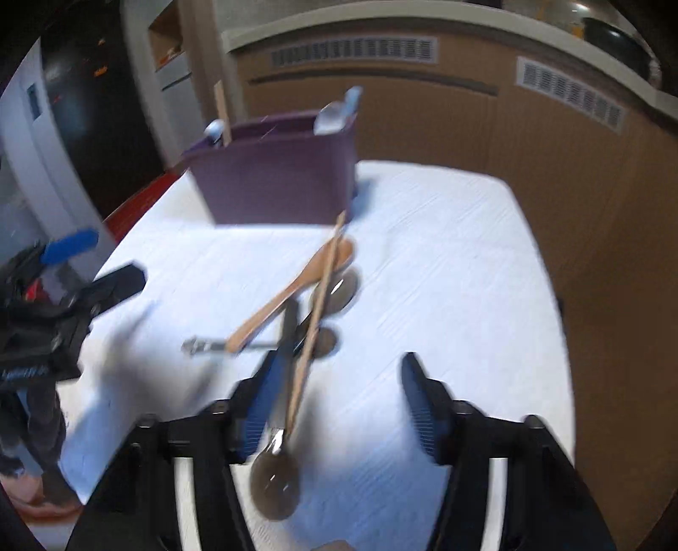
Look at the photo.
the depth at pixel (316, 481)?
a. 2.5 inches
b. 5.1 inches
b
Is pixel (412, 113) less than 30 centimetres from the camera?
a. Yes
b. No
b
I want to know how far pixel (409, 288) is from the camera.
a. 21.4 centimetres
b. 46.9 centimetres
a
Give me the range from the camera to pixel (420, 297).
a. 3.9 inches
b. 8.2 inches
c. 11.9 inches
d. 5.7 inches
b
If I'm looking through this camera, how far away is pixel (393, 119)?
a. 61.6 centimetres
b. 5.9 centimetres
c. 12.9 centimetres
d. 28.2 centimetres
a
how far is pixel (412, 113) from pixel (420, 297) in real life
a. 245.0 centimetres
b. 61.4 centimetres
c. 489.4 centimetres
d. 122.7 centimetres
b
